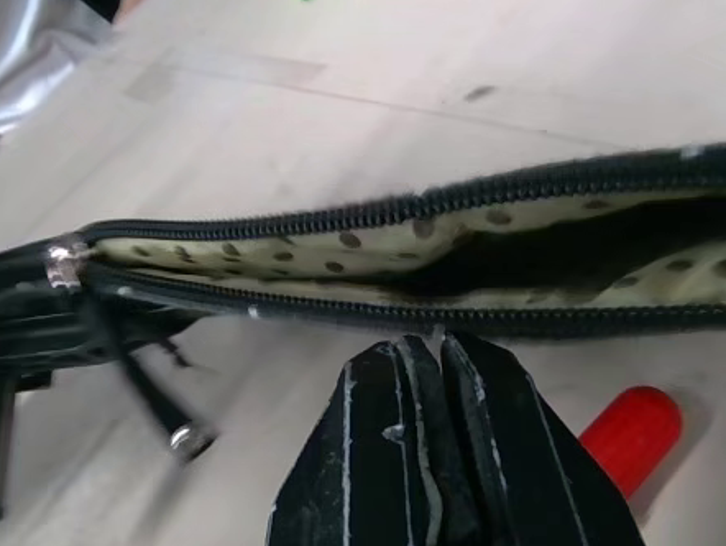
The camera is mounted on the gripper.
By my estimate, the point at <362, 178> is 273 mm from the camera.
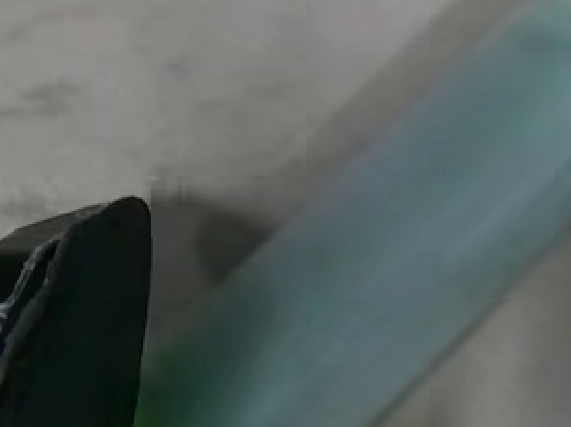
By my estimate, the point at <59, 223> is 80 mm from the camera.
